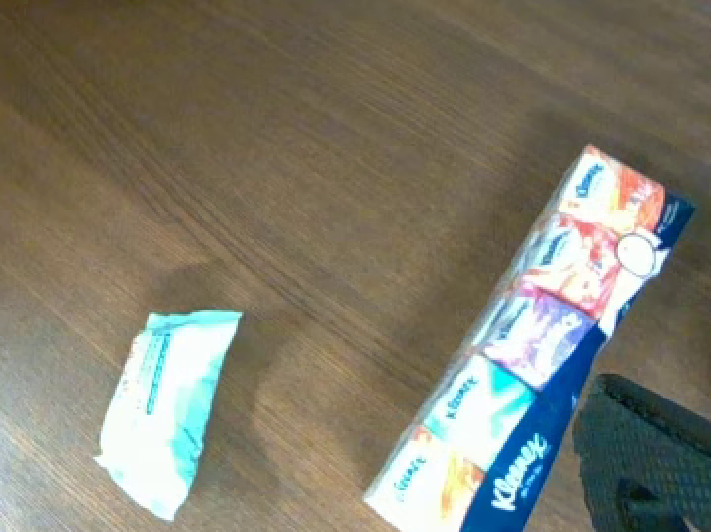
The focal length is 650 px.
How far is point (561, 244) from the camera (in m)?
0.392
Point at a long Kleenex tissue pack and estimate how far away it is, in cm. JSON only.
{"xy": [456, 485], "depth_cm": 34.7}
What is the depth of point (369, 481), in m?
0.403
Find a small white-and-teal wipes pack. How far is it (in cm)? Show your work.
Location: (161, 402)
Edge pixels: (134, 500), (188, 315)
Span in pixels = √((188 − 134)² + (500 − 315)²) = 193 px
Physical span ≈ 11.1 cm
Distance = focal length × physical span ÷ span in pixels = 650 × 11.1 ÷ 193 = 37.4 cm
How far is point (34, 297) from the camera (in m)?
0.468
